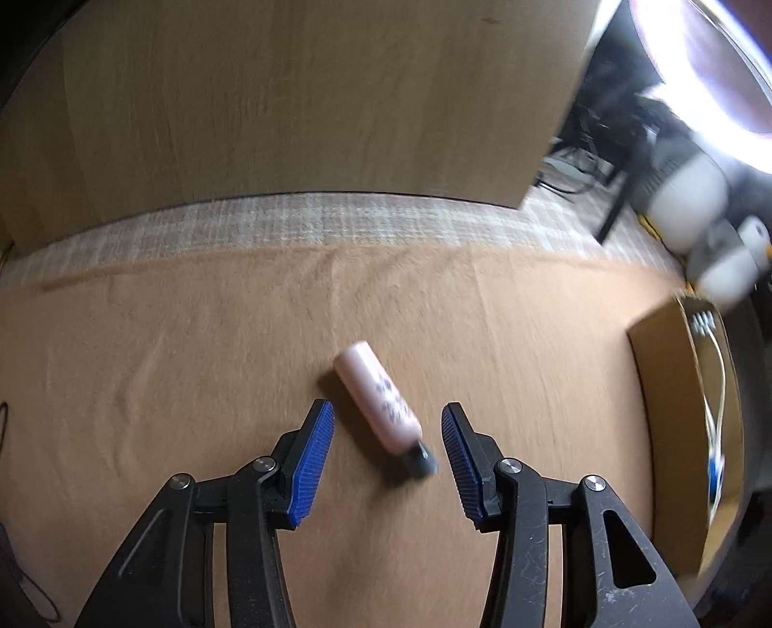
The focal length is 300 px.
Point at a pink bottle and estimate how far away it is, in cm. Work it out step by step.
Pixel: (395, 423)
Endpoints: (370, 424), (405, 401)
Size in the image = √((405 − 370)² + (424 − 401)²) = 42 px
Actual size ≈ 1.9 cm
Distance = focal length × actual size / size in the image = 300 × 1.9 / 42 = 13.6 cm
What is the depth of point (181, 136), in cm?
13.3
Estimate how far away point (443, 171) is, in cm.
20.4
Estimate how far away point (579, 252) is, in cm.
23.9
